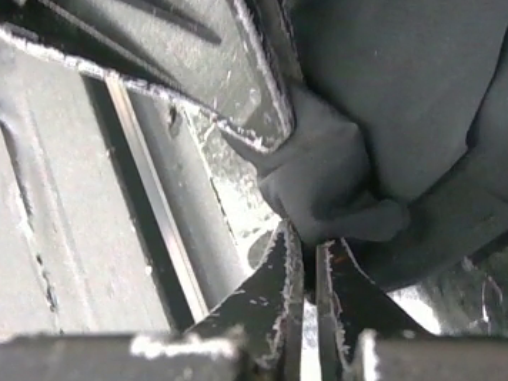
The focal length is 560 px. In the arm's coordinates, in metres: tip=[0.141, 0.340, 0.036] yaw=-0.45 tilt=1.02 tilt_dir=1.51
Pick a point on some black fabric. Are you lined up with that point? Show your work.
Black fabric: pixel (403, 20)
Going straight down, the gripper lands at: (311, 235)
Error right in the image ≈ 0.017 m
Error up in the image ≈ 0.061 m
Image right, in the arm's axes = (cos(yaw), sin(yaw)) = (cos(-0.45), sin(-0.45)) = (0.900, -0.435)
Image up, in the arm's axes = (-sin(yaw), cos(yaw)) = (0.435, 0.900)
Move = error right * image right + error up * image up = 0.017 * (0.900, -0.435) + 0.061 * (0.435, 0.900) = (0.042, 0.048) m
New position = tip + move = (0.141, 0.340) + (0.042, 0.048) = (0.183, 0.388) m
Length of the move = sqrt(0.042^2 + 0.048^2) = 0.064 m
Lined up (within 0.02 m)? 0.064 >= 0.02, so no
